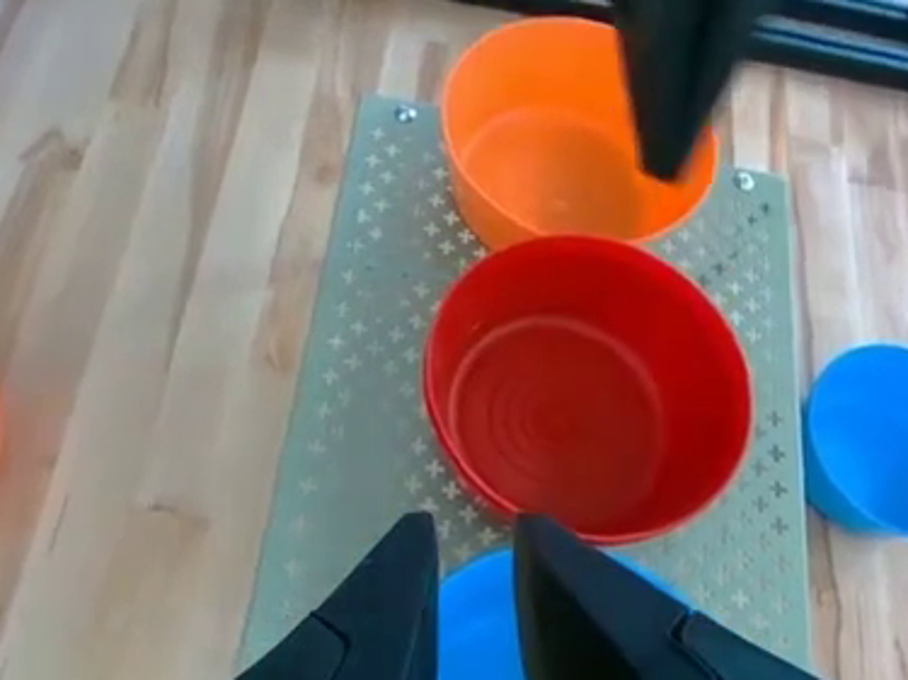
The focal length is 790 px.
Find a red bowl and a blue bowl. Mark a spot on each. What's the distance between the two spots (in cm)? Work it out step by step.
Red bowl: pixel (584, 378), depth ≈ 32.7 cm
Blue bowl: pixel (901, 439), depth ≈ 49.8 cm
Difference in the image plane ≈ 24.1 cm
Depth difference = 49.8 − 32.7 = 17.1 cm
Distance = √(difference in the image plane² + depth difference²) = √(24.1² + 17.1²) = 29.6 cm
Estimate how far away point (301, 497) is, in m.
0.307
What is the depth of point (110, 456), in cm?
43.8
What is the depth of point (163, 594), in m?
0.415
